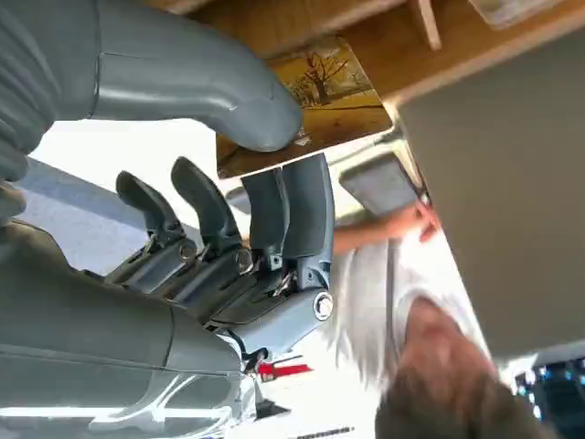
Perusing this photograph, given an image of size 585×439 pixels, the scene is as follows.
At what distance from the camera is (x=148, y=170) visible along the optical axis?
0.399 meters

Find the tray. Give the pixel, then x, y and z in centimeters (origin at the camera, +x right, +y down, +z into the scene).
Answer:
(386,37), at (3.9, -7.5, 16.2)

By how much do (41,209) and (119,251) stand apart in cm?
59.0

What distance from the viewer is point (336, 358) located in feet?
1.870

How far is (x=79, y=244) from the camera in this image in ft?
7.054

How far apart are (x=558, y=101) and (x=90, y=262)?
2517 mm

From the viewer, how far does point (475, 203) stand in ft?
0.919

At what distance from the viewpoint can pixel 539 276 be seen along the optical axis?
0.779 feet

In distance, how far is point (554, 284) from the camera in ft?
0.759

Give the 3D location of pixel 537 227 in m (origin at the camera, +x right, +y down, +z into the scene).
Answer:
(0.159, 0.005, 0.253)

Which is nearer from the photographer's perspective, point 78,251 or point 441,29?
point 441,29

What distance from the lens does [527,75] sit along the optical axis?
313mm

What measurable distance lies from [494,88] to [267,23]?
0.244 meters

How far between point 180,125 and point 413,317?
419 mm

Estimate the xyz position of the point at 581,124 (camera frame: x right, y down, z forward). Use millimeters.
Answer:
(203, -67, 273)

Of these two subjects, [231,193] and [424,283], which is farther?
[424,283]

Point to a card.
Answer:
(322, 88)

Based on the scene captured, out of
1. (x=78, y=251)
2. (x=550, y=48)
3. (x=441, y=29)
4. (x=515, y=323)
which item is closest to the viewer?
(x=441, y=29)

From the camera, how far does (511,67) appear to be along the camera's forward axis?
32.5 centimetres
